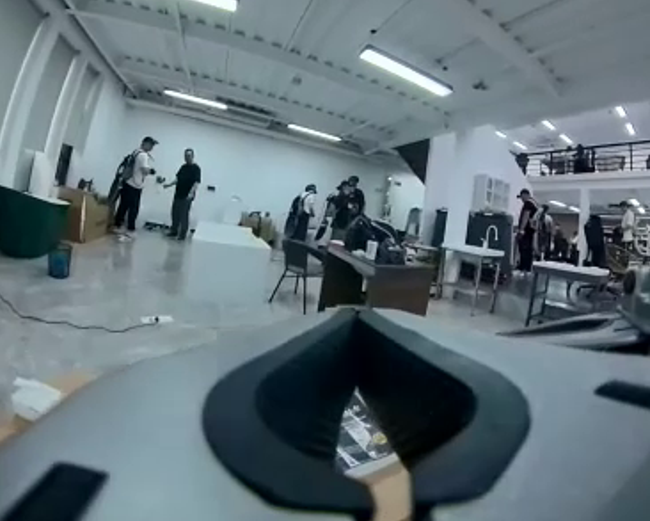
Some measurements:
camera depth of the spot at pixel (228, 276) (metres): 2.58
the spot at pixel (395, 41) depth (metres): 2.09
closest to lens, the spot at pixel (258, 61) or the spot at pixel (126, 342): spot at pixel (126, 342)
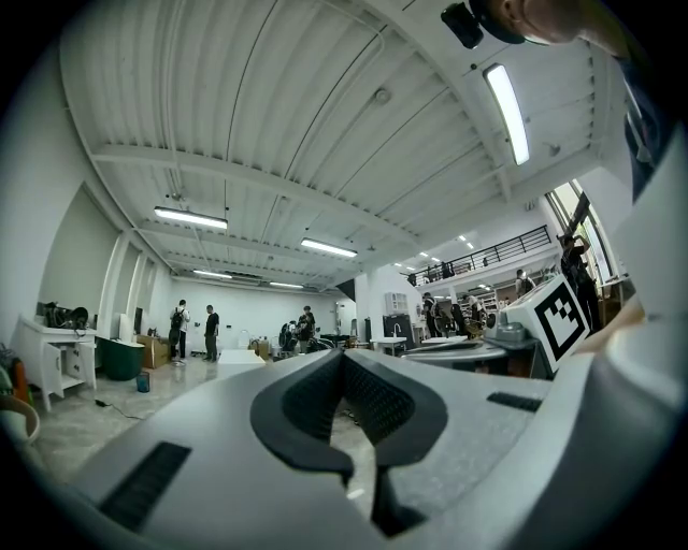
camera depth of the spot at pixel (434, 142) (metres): 1.33
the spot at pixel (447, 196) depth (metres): 2.12
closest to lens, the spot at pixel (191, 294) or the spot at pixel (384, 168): spot at pixel (384, 168)
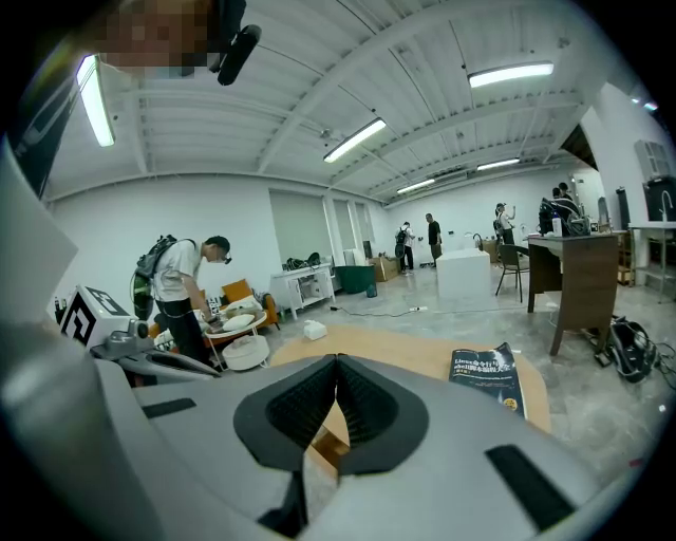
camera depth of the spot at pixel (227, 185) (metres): 2.23
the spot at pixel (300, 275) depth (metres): 2.61
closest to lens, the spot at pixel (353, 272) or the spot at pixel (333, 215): spot at pixel (353, 272)
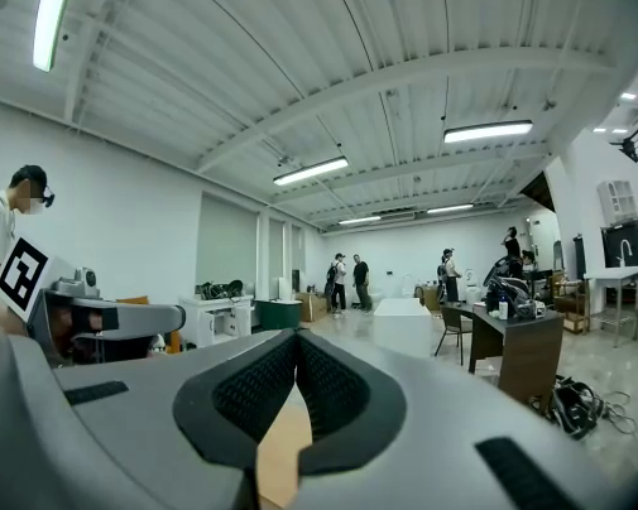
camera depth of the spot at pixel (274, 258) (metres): 4.58
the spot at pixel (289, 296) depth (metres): 4.81
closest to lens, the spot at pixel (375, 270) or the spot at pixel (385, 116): spot at pixel (385, 116)
